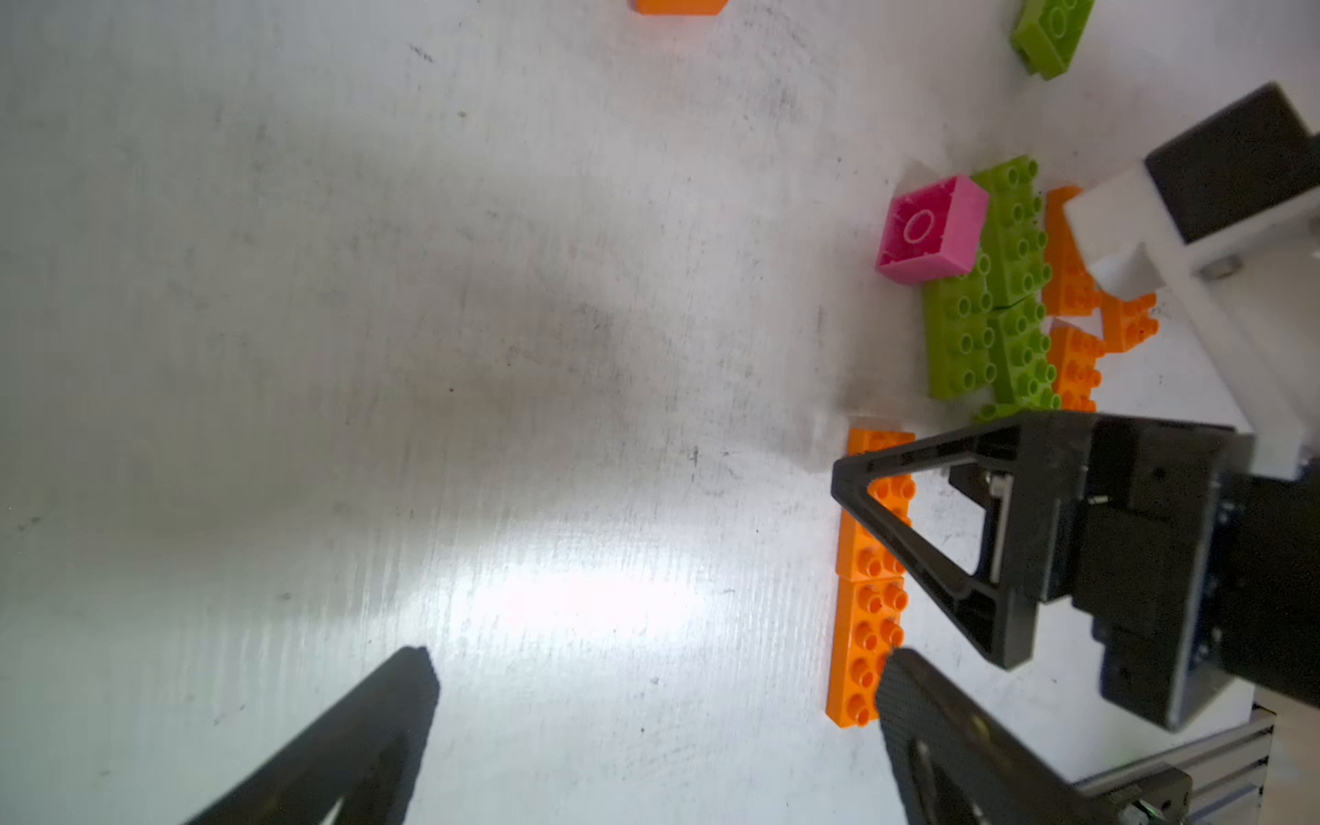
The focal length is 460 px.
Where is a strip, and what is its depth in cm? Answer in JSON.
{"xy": [867, 592], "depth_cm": 20.4}
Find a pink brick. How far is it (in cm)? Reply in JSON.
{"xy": [930, 232], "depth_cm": 18.7}
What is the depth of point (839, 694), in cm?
20.6
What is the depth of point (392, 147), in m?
0.131
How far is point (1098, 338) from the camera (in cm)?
25.8
